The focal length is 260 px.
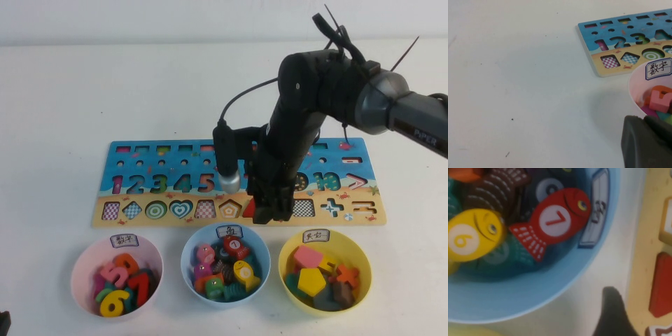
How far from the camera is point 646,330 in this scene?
162 mm

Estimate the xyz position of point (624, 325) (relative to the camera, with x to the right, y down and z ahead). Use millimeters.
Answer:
(20, 22, 80)

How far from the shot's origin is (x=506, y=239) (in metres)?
0.14

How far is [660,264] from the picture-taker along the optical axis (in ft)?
0.50

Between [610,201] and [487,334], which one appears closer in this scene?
[610,201]

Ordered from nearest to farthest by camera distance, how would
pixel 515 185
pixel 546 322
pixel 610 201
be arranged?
pixel 610 201, pixel 515 185, pixel 546 322

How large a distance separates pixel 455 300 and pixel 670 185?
0.13m

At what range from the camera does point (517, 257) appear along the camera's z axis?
0.14 meters

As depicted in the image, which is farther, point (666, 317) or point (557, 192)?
point (666, 317)

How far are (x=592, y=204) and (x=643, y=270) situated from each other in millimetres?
54

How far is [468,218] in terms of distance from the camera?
0.429 feet

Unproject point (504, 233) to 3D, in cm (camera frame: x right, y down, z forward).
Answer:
(-2.9, -1.0, 13.7)

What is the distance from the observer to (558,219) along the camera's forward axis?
5.09 inches

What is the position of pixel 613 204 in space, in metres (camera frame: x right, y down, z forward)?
(0.022, -0.019, 0.108)

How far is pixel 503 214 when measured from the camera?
140mm

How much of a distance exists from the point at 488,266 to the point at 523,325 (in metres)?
0.05

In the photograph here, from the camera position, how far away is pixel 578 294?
0.536 feet

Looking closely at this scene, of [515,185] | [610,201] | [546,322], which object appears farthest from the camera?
[546,322]

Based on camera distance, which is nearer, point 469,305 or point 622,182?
point 469,305

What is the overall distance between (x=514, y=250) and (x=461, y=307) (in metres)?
0.04

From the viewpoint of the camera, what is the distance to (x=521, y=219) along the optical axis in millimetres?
141

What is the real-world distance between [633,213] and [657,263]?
33mm

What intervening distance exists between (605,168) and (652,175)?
46 mm
